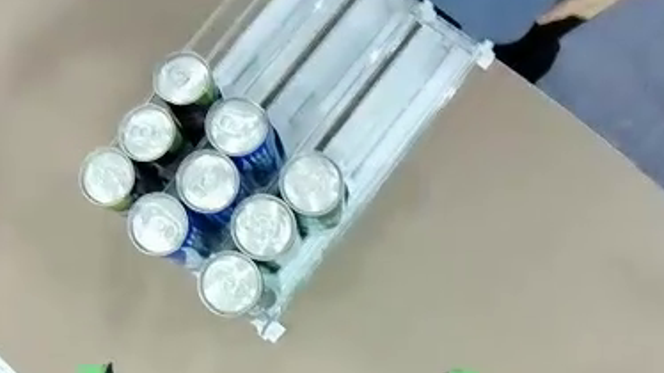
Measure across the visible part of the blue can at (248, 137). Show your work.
Physical span ≈ 4.4 cm
Edges: (229, 157), (267, 119)
Span in pixels = sqrt((267 - 229)^2 + (157 - 119)^2) = 54 px
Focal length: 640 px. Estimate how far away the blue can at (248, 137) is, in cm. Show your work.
Distance from the camera = focal length * physical span / span in pixels = 640 * 4.4 / 54 = 52.1 cm
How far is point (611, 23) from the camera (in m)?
1.533
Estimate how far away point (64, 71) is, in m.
0.719
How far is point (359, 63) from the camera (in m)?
0.665
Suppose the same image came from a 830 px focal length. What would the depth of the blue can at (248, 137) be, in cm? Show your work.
Distance from the camera = focal length * physical span / span in pixels = 830 * 4.4 / 54 = 67.6 cm
